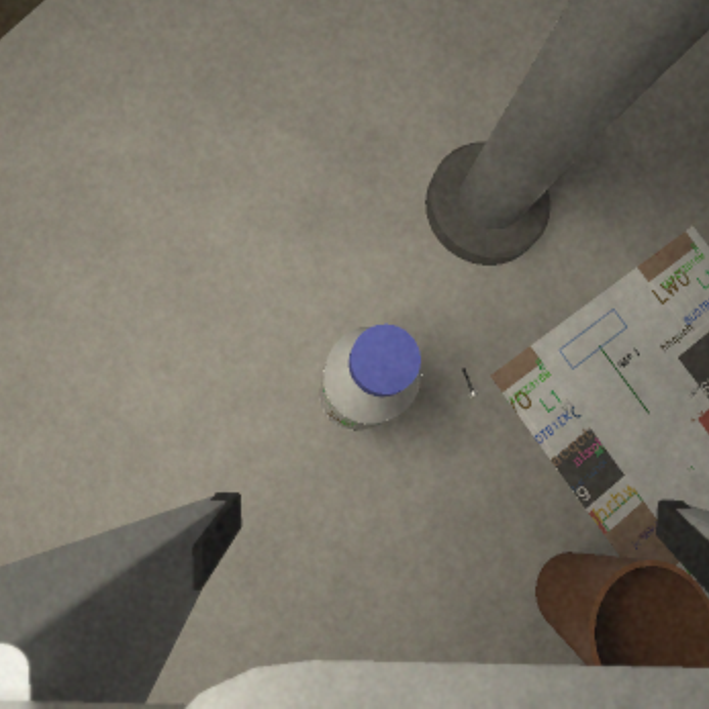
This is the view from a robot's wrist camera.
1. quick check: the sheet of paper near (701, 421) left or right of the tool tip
Right
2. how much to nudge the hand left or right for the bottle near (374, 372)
Left by 0.9 inches
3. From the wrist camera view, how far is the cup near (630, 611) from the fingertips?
11.4 inches
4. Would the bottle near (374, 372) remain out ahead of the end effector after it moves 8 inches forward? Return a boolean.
False
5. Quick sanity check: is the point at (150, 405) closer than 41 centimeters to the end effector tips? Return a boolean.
True
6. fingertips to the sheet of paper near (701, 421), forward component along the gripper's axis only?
11.4 inches
